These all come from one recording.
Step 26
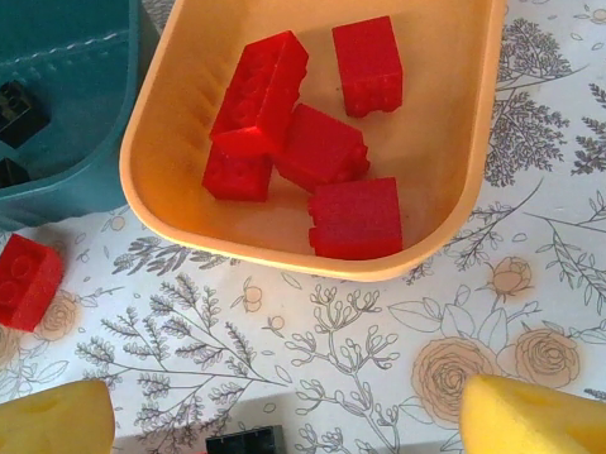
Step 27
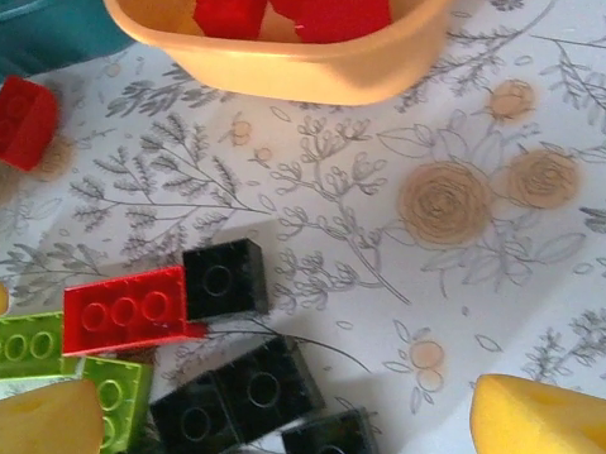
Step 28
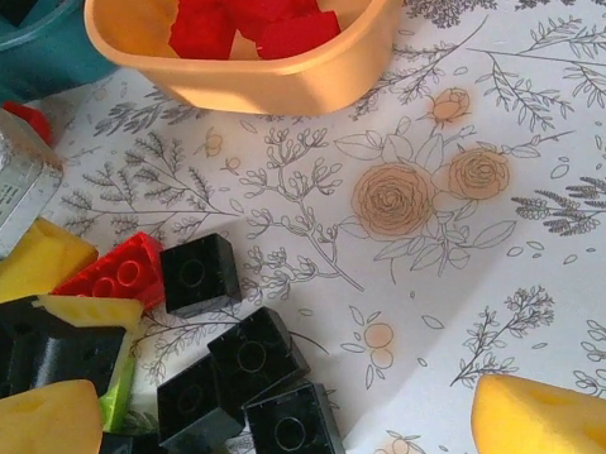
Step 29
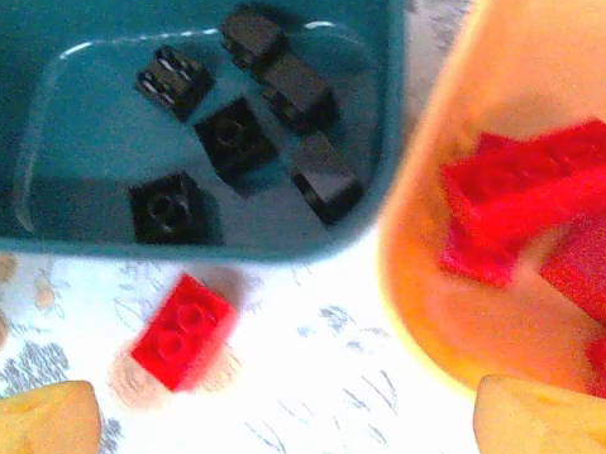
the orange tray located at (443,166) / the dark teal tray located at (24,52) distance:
10.1 in
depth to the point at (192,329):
9.1 in
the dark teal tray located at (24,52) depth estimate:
11.5 in
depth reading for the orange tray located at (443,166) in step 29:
8.0 in
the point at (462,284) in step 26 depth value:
9.7 in
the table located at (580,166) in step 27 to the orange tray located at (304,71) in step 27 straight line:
4.8 in
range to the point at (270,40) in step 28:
9.8 in
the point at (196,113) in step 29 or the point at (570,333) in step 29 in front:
the point at (570,333) in step 29
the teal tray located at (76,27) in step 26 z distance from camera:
13.1 in
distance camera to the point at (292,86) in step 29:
9.4 in
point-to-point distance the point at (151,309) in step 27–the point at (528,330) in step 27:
6.2 in
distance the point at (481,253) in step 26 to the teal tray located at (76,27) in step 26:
11.9 in
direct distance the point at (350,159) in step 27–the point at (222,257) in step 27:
3.0 in
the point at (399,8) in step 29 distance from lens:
7.9 in
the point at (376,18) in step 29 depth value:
9.5 in
